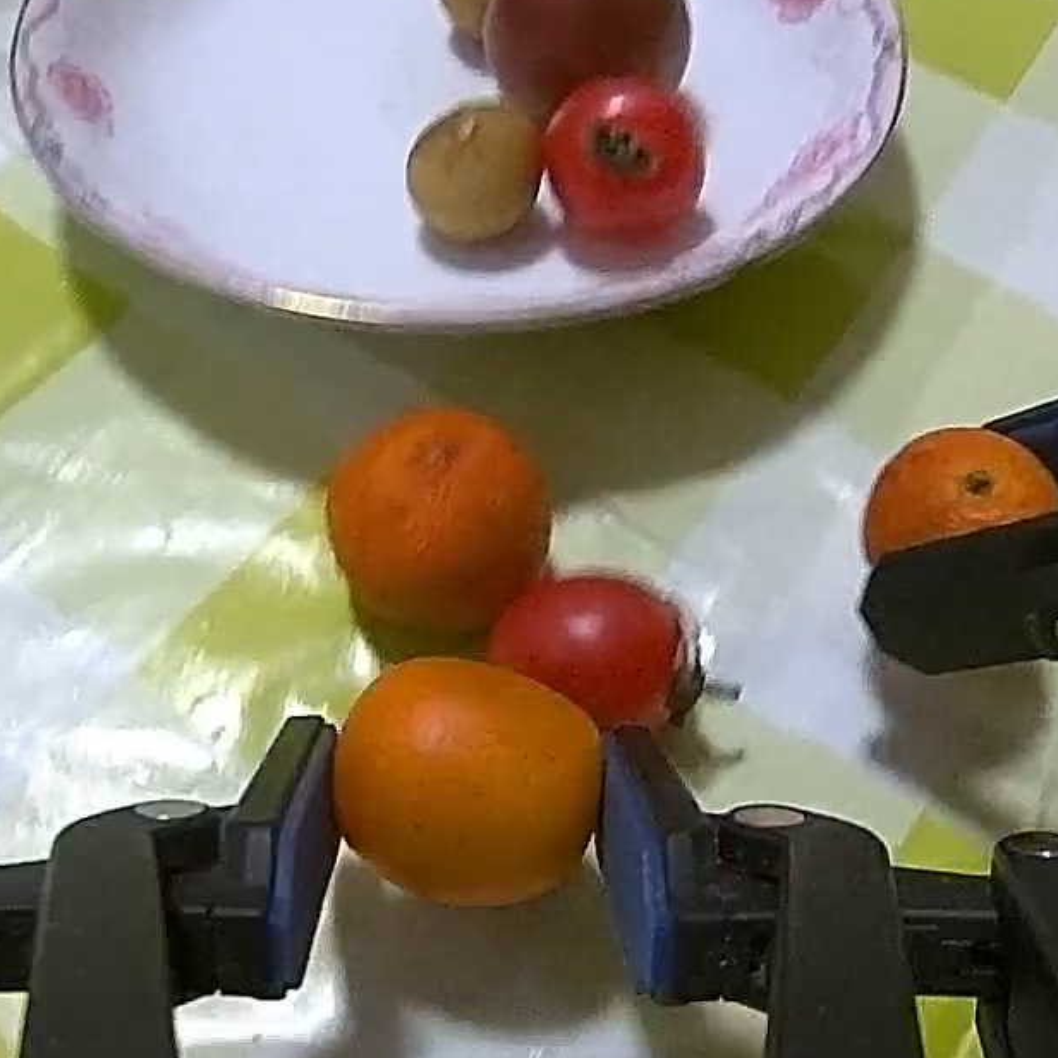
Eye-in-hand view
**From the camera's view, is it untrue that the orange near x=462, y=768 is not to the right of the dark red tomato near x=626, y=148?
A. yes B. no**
B. no

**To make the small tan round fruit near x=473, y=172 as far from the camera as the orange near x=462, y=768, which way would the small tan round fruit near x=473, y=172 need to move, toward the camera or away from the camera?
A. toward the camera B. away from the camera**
A. toward the camera

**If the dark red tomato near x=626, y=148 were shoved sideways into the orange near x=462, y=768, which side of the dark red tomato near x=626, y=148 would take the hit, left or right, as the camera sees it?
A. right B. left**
B. left

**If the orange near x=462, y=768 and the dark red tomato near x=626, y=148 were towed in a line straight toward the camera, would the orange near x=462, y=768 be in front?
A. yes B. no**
A. yes

